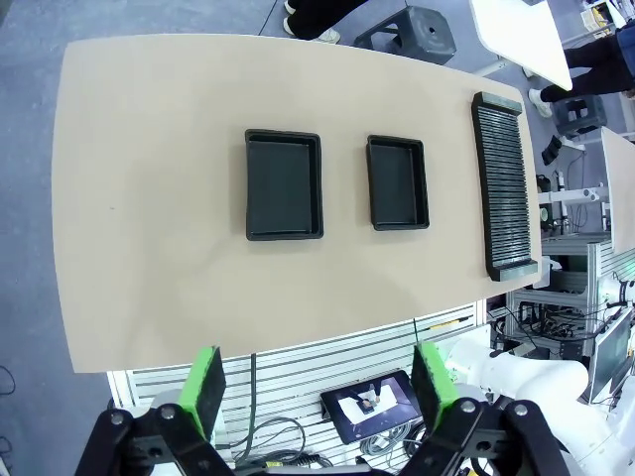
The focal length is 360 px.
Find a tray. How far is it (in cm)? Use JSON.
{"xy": [283, 159], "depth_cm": 63.2}
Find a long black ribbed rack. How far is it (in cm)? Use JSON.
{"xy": [494, 114], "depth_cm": 82.9}
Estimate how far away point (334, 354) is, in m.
0.828
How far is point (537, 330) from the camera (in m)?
1.857
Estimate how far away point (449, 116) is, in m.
0.792
